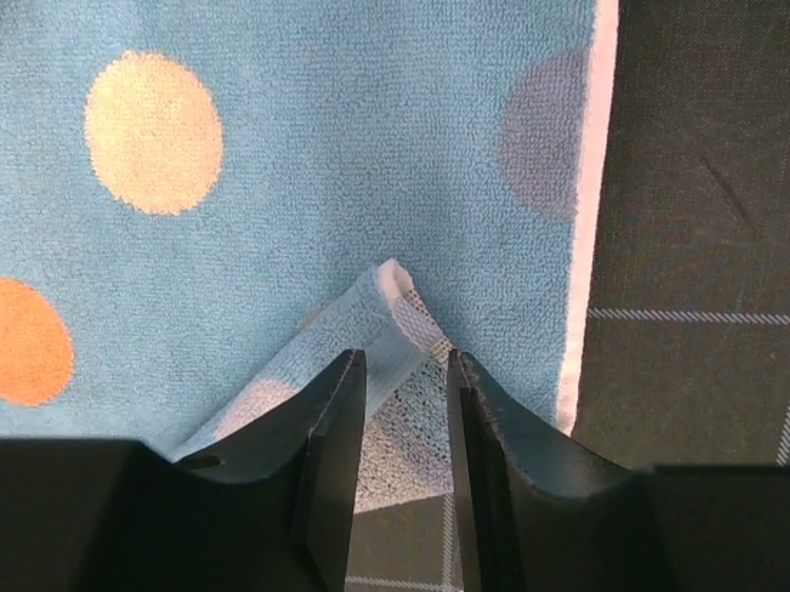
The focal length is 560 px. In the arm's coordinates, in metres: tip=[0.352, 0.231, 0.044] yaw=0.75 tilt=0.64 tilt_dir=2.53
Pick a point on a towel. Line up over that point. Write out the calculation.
Towel: at (198, 143)
Where the gripper would land: (414, 347)
Error right in the picture ≈ -0.069 m
Error up in the picture ≈ 0.058 m
Picture right, in the arm's axes = (cos(yaw), sin(yaw)) = (cos(0.75), sin(0.75)) = (0.732, 0.682)
Picture up, in the arm's axes = (-sin(yaw), cos(yaw)) = (-0.682, 0.732)
Move = error right × picture right + error up × picture up = -0.069 × (0.732, 0.682) + 0.058 × (-0.682, 0.732) = (-0.090, -0.005) m
New position = tip + move = (0.352, 0.231) + (-0.090, -0.005) = (0.262, 0.226) m
Length of the move = √((-0.090)² + (-0.005)²) = 0.090 m
Already lined up (within 0.02 m)? 0.090 ≥ 0.02, so no
